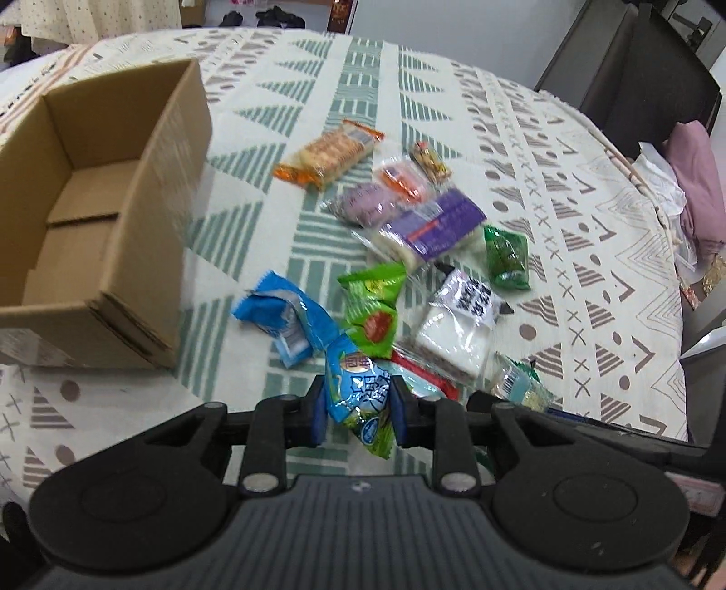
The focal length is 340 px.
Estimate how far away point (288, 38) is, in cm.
43.1
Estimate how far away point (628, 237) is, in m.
0.336
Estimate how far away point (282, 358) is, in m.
0.199
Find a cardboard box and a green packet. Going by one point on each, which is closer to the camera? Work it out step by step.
Cardboard box: at (102, 166), depth ≈ 22.4 cm
Green packet: at (371, 289), depth ≈ 20.0 cm
Compare the depths: 20.0 < 22.4
Closer to the camera: green packet
